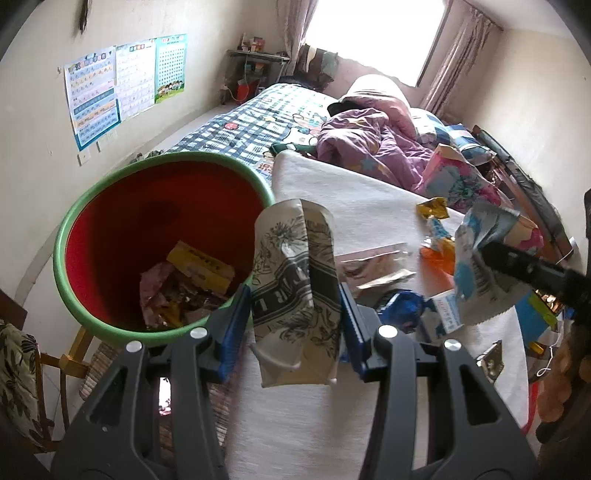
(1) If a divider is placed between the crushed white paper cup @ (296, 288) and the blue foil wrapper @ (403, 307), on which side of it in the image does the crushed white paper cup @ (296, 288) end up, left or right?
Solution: Left.
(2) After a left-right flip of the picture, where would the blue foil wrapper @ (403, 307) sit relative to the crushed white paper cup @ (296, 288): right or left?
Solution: Left.
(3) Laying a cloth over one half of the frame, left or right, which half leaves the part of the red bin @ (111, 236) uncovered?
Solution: Right.
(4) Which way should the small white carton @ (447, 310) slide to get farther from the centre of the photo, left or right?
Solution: Right.
